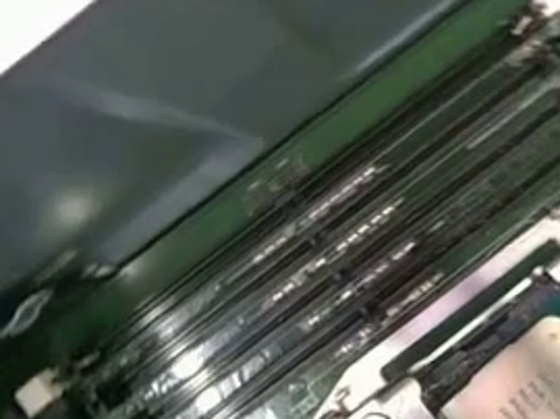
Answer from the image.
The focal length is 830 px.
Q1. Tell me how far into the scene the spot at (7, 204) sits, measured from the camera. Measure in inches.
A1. 5.0 inches

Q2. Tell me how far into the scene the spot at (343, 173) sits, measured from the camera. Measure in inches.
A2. 7.8 inches

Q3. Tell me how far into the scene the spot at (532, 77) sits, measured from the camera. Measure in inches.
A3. 7.4 inches

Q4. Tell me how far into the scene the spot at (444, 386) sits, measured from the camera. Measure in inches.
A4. 7.6 inches

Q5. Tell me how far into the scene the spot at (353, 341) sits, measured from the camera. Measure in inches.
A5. 7.9 inches

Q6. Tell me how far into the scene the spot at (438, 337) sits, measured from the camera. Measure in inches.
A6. 7.7 inches

